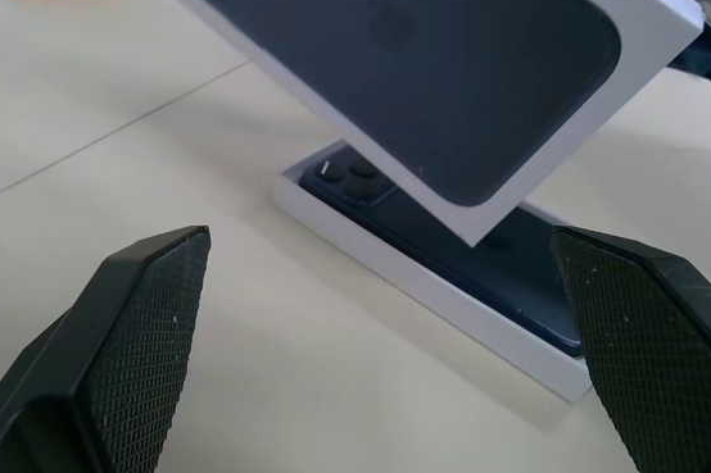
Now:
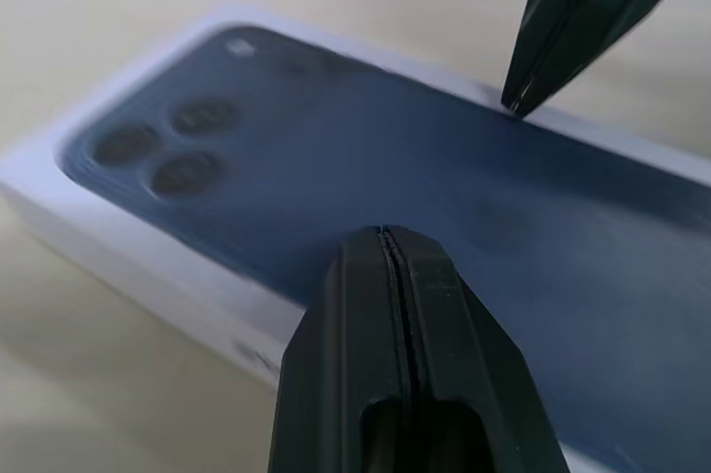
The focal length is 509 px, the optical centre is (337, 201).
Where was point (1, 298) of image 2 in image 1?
[282, 214]
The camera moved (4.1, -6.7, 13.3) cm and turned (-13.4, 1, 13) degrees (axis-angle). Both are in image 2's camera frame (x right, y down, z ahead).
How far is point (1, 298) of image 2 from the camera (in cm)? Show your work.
Match in image 1: (282, 214)
Lens distortion: small
With the camera's turn undone = (282, 214) rotated by (13.4, -1, -13) degrees = (263, 108)
Parallax in x = 263 - 1 = 262 px
Pixels from centre = 263 - 337 = -74 px
Depth = (focal length · move right - pixels from centre · move ahead) / parallax = (509 · 4.1 - (-74) · 13.3) / 262 = (2086.9 - (-984.2)) / 262 = 3071.1 / 262 = 11.7 cm
